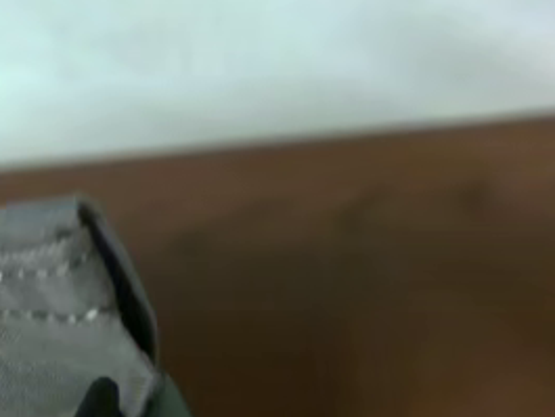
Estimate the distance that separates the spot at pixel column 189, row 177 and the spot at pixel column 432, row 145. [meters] 0.213
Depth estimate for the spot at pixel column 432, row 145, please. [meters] 0.617
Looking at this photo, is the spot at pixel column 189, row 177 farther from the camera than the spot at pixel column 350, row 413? yes
